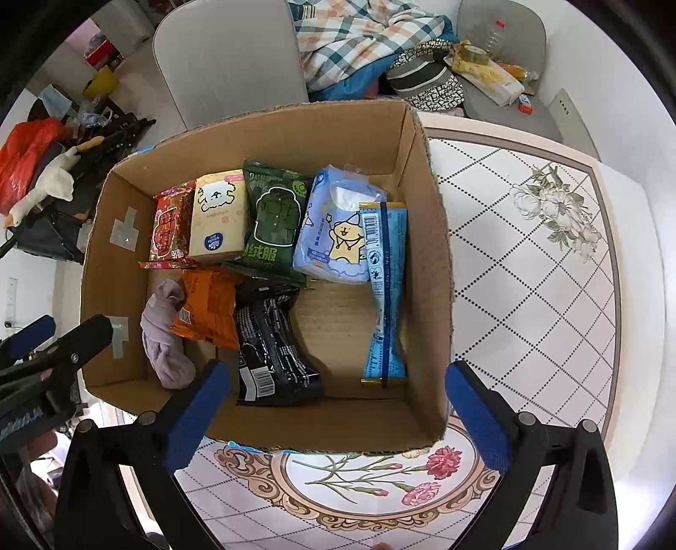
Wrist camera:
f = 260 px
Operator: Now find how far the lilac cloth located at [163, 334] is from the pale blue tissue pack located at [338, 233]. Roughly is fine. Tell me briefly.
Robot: Straight line: 21 cm.
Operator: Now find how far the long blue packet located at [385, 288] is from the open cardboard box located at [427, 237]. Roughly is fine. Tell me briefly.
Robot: Straight line: 6 cm.
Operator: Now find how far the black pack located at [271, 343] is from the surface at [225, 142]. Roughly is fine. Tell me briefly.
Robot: Straight line: 20 cm.
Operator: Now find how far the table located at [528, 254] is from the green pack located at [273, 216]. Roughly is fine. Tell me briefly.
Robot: Straight line: 29 cm.
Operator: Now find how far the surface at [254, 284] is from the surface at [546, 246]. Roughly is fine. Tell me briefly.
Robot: Straight line: 36 cm.
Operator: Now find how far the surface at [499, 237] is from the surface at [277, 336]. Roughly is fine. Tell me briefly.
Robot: Straight line: 27 cm.
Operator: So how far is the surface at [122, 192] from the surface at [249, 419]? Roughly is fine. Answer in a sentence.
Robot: They're about 29 cm apart.
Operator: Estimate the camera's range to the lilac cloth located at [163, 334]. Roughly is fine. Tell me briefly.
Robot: 22 cm, roughly.
